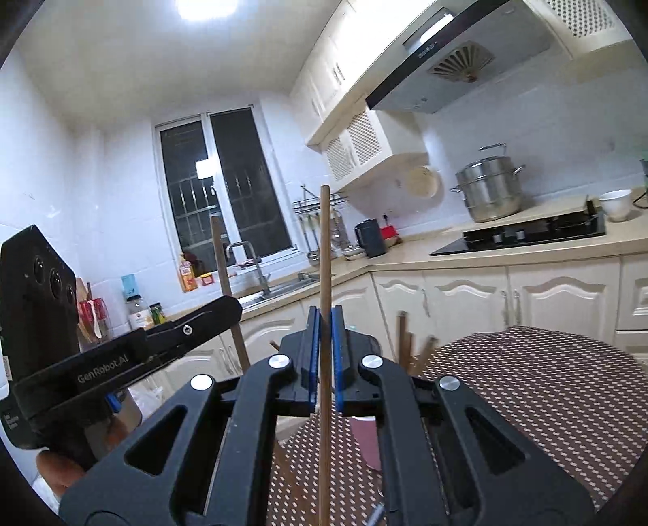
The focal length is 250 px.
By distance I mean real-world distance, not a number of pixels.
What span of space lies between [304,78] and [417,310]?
169.7cm

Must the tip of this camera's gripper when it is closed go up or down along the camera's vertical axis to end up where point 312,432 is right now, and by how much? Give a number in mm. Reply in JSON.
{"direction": "down", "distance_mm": 256}

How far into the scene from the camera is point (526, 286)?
0.558 metres

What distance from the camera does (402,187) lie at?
1.653 metres

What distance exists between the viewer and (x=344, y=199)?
6.314 feet

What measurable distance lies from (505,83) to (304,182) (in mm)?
1503

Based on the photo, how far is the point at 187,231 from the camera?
1.576 meters

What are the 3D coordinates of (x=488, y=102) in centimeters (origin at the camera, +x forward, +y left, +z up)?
(87.8, -80.2, 72.3)

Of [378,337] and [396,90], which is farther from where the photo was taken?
[378,337]

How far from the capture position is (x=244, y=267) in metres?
1.481

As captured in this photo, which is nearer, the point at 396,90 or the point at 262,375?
the point at 262,375

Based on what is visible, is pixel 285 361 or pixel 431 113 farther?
pixel 431 113

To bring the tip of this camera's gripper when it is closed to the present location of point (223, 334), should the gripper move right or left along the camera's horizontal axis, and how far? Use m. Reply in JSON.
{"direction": "left", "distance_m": 0.452}

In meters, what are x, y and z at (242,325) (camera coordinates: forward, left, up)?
(1.050, 0.369, -0.340)

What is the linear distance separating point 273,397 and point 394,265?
43.80 inches

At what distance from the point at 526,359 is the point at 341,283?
100.6cm

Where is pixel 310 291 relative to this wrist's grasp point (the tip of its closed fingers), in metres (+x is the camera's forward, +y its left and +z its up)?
(1.055, 0.069, -0.165)

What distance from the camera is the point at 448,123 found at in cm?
114.7

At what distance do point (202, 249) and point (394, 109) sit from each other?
58.53 inches

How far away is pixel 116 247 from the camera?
1216 mm

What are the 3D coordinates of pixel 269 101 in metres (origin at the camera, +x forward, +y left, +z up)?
(1.772, 0.456, 1.215)

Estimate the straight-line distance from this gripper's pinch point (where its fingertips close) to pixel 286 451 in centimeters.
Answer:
31.7

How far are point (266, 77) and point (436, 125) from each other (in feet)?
4.301

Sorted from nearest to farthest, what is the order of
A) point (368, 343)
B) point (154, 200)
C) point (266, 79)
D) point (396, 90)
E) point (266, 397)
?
point (266, 397)
point (368, 343)
point (396, 90)
point (154, 200)
point (266, 79)

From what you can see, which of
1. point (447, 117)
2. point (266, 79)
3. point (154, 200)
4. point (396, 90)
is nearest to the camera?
point (396, 90)

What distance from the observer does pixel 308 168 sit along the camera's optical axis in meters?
1.849

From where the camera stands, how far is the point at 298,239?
5.937 ft
